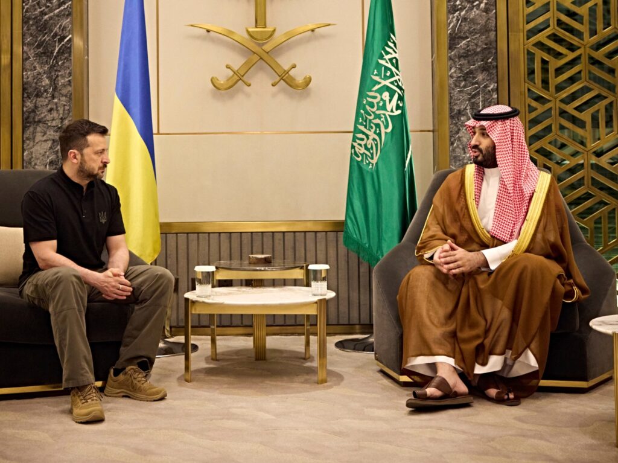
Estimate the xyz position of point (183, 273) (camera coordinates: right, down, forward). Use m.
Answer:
(-0.83, 0.27, 4.46)

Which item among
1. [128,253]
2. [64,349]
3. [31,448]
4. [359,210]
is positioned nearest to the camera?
[31,448]

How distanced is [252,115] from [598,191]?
2327 mm

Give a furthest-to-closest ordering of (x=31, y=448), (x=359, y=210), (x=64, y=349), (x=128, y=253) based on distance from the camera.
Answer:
(x=359, y=210)
(x=128, y=253)
(x=64, y=349)
(x=31, y=448)

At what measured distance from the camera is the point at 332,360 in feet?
11.9

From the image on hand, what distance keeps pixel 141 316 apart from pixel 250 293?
58 cm

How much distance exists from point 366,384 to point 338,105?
215cm

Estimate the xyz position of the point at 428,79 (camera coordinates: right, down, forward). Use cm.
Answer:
(80, -102, 454)

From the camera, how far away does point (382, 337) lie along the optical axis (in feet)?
10.4

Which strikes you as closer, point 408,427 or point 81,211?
point 408,427

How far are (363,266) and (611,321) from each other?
2.27 metres

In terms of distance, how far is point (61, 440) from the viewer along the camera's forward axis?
224 centimetres

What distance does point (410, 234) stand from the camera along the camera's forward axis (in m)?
3.45

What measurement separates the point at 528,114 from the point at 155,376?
2.83m

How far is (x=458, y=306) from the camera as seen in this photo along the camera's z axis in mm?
2848

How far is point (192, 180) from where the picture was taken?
4.57 metres

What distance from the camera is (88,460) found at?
6.66ft

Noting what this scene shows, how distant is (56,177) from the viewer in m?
2.93

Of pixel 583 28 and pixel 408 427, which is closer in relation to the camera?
pixel 408 427

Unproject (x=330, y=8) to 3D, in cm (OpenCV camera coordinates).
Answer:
(14, -150, 456)

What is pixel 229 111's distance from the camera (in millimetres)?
4570

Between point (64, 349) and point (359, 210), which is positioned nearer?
point (64, 349)

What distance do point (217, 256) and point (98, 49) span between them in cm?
161
